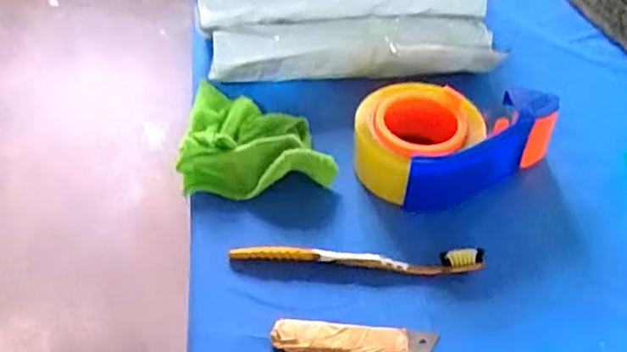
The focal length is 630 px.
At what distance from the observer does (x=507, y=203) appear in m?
0.505

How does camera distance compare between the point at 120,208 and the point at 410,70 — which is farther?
the point at 120,208

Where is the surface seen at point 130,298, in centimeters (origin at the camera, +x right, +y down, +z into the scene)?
(-32.4, 21.7, 112.4)

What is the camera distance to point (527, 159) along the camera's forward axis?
0.533 m

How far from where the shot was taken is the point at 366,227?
495 millimetres

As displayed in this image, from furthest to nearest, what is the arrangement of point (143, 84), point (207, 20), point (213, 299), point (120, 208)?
point (143, 84) → point (120, 208) → point (207, 20) → point (213, 299)

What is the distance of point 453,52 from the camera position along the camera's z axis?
593mm

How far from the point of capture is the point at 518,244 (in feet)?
1.571

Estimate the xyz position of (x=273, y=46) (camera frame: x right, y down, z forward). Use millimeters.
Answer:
(-37, -118, 575)

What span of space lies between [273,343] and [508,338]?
160 millimetres

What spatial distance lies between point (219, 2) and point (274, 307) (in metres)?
0.299

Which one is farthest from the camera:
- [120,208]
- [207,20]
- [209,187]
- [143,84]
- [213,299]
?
[143,84]

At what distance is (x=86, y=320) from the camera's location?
1105 mm

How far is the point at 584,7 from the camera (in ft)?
2.339

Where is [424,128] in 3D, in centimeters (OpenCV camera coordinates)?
(9.3, -4.0, 53.3)

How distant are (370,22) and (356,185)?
0.562 ft

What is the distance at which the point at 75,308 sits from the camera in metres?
1.136

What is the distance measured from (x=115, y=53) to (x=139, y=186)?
583mm

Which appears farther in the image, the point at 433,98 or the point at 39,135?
the point at 39,135

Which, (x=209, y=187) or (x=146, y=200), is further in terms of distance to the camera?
(x=146, y=200)

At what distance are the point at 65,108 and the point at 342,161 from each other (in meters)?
1.144

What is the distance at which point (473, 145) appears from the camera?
0.479 m

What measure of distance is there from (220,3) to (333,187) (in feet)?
0.689
